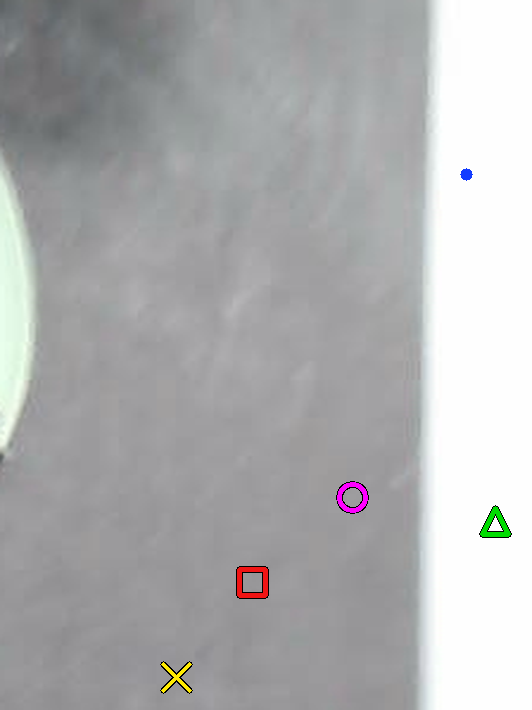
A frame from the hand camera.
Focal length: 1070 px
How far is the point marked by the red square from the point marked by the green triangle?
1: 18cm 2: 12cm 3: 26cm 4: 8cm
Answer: 3
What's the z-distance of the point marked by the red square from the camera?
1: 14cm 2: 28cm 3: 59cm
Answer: 3
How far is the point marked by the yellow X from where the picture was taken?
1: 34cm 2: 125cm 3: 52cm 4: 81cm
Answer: 3
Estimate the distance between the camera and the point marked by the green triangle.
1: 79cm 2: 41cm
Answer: 1
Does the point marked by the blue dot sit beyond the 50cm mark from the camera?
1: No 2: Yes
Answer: 2
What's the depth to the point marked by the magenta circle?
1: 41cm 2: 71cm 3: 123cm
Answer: 2
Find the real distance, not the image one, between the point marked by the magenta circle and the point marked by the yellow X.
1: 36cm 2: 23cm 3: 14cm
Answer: 2
